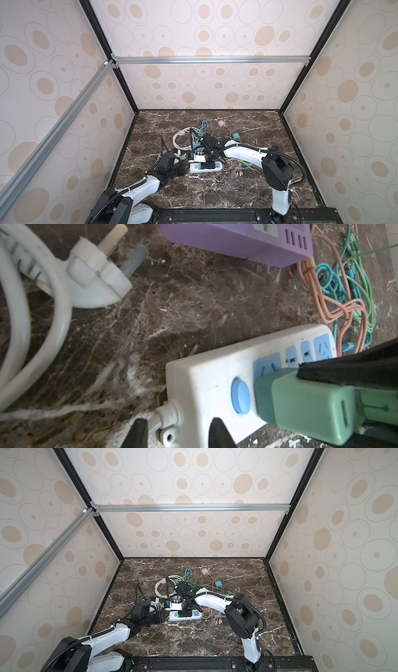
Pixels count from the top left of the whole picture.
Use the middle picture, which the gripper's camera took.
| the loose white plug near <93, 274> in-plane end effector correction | 4 cm left, 6 cm up |
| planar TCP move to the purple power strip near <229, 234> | 4 cm right, 7 cm up |
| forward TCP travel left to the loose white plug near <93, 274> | 3 cm |
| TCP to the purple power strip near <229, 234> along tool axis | 9 cm |
